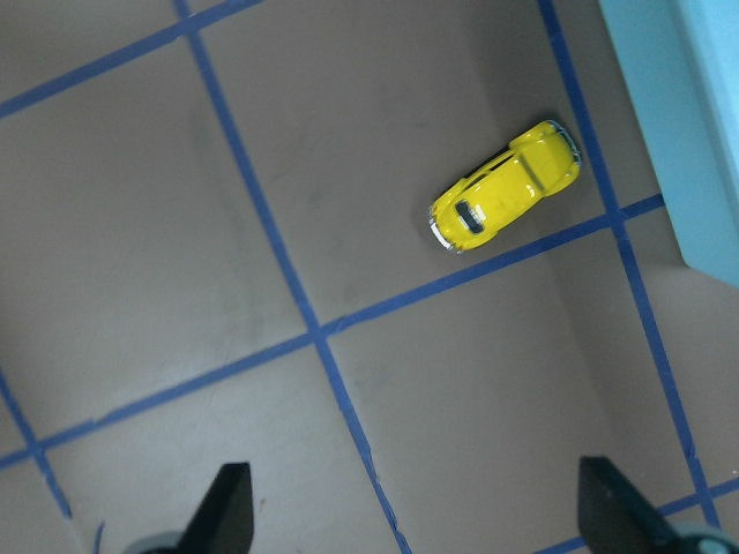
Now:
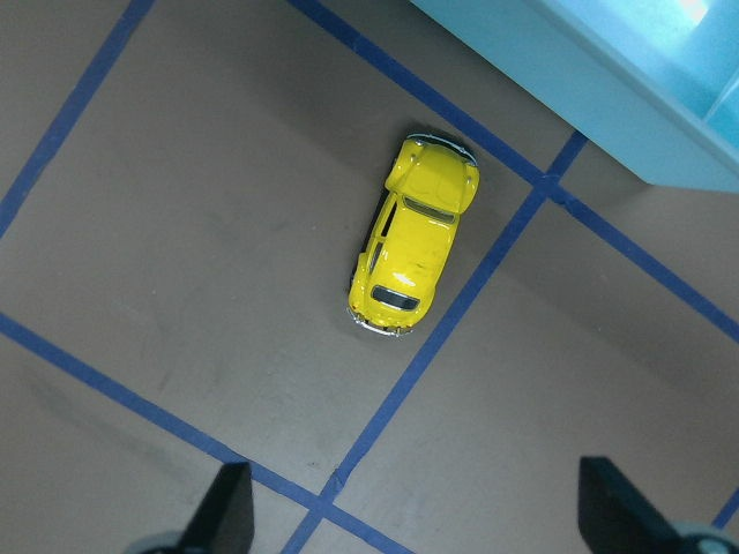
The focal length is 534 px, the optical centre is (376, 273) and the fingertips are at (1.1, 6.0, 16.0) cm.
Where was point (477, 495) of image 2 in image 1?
[423, 405]
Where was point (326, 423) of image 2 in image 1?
[360, 279]
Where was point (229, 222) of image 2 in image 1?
[391, 98]
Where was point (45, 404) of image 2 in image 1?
[193, 138]
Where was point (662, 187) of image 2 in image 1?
[695, 271]
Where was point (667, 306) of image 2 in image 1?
[641, 360]
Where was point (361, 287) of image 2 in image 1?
[450, 198]
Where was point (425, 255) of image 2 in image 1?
[510, 200]
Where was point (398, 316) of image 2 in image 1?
[461, 234]
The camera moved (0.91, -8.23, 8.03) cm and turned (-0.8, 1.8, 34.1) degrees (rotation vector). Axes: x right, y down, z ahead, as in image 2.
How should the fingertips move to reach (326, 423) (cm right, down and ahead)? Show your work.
Match in image 1: (360, 279)
Lens distortion: small
Corrected for the turn = (360, 279) rotated by (0.8, -1.8, -34.1) degrees = (348, 285)
Disparity in y = 285 - 423 = -138 px
Pixels from centre = 285 - 273 = 12 px
Depth = (focal length × move down - pixels from centre × move ahead) / disparity = (534 × (-8.23) - 12 × 8.03) / (-138) = (-4394.82 - 96.36) / (-138) = -4491.18 / (-138) = 32.5 cm
Right of the camera = (x - centre x) × depth / focal length = (326 - 376) × 32.5 / 534 = -3.0 cm
Down from the camera = (y - centre y) × depth / focal length = (423 - 273) × 32.5 / 534 = 9.1 cm
Offset = (right, down, depth) - fingertips = (-3.0, 9.1, 32.5) - (1.1, 6.0, 16.0) = (-4.1, 3.1, 16.5) cm
Between the fingers? no
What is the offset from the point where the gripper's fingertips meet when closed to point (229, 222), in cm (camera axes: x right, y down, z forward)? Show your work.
Match in image 1: (391, 98)
Lens distortion: small
Corrected for the turn = (391, 98) rotated by (0.8, -1.8, -34.1) degrees = (272, 116)
Disparity in y = 116 - 222 = -106 px
Pixels from centre = 116 - 273 = -157 px
Depth = (focal length × move down - pixels from centre × move ahead) / disparity = (534 × (-8.23) - (-157) × 8.03) / (-106) = (-4394.82 - (-1260.71)) / (-106) = -3134.11 / (-106) = 29.6 cm
Right of the camera = (x - centre x) × depth / focal length = (229 - 376) × 29.6 / 534 = -8.1 cm
Down from the camera = (y - centre y) × depth / focal length = (222 - 273) × 29.6 / 534 = -2.8 cm
Offset = (right, down, depth) - fingertips = (-8.1, -2.8, 29.6) - (1.1, 6.0, 16.0) = (-9.2, -8.8, 13.6) cm
Between the fingers? no
